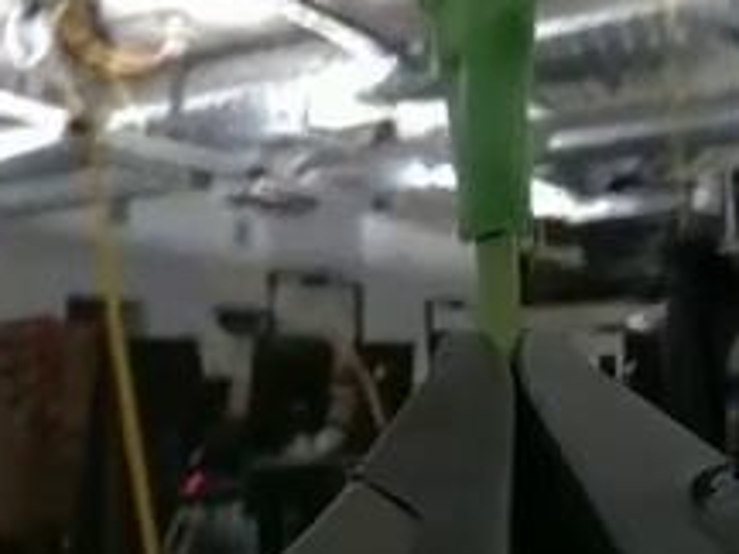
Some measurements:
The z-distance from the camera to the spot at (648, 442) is 3.2 inches.
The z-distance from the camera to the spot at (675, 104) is 207.0 inches.
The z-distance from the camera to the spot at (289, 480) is 182.6 inches.
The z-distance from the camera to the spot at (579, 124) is 217.0 inches.
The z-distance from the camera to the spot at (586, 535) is 3.0 inches.
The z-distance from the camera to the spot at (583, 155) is 219.1 inches.
